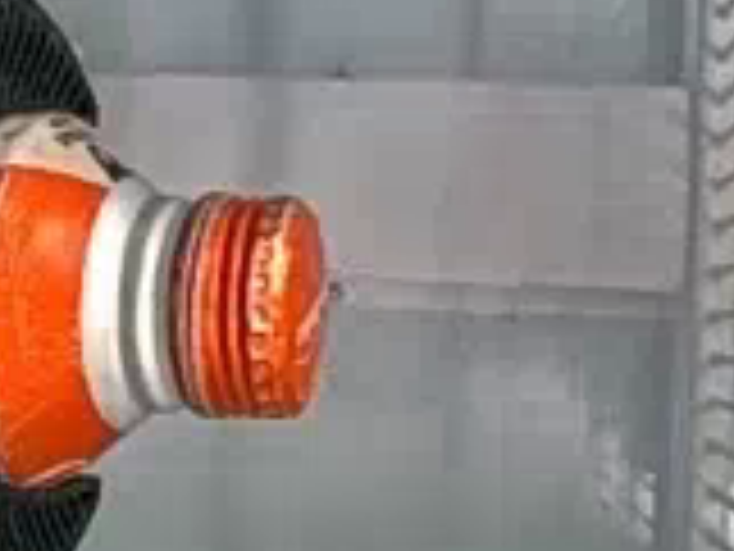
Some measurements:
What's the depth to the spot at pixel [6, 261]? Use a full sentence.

Looking through the camera, the spot at pixel [6, 261] is about 13.0 cm away.

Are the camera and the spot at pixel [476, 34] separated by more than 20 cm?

Yes.

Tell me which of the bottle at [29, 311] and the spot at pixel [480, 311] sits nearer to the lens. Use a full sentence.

From the camera's viewpoint, the closer of the bottle at [29, 311] and the spot at pixel [480, 311] is the bottle at [29, 311].

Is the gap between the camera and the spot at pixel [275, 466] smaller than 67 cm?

Yes.

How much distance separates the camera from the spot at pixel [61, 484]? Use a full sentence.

Seen from the camera, the spot at pixel [61, 484] lies at a depth of 15.1 cm.

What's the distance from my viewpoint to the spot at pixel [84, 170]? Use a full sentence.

The photo places the spot at pixel [84, 170] at a depth of 14.4 cm.

